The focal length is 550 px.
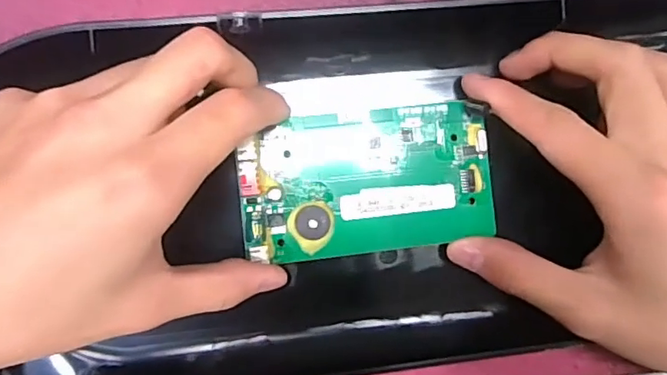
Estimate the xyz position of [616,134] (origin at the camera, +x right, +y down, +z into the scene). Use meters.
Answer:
(0.109, -0.020, 0.213)

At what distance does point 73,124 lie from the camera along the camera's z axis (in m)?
0.16

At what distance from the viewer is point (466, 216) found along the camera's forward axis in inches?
9.37

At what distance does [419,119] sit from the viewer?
0.777 ft

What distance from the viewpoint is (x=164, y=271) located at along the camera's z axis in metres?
0.19

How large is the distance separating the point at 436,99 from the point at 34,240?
0.16 metres

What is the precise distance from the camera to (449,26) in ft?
0.82

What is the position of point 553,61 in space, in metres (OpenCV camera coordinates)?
(0.090, -0.052, 0.225)

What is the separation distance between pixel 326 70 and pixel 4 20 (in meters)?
0.13

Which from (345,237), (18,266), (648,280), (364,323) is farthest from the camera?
(364,323)

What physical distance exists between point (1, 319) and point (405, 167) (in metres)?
0.15

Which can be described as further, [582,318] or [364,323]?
[364,323]

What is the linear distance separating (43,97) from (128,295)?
6.9 centimetres

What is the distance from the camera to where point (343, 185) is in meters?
0.23

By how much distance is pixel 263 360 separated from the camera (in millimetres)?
243

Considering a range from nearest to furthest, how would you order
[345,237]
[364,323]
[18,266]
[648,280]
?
[18,266], [648,280], [345,237], [364,323]

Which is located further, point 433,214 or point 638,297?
point 433,214

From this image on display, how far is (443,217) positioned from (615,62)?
89mm

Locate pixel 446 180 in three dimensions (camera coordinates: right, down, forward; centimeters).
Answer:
(4.9, -0.3, 23.8)

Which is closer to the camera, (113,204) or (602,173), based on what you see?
(113,204)

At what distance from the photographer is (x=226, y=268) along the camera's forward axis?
20.9 cm

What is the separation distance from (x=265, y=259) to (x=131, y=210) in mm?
72

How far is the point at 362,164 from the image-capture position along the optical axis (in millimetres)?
233
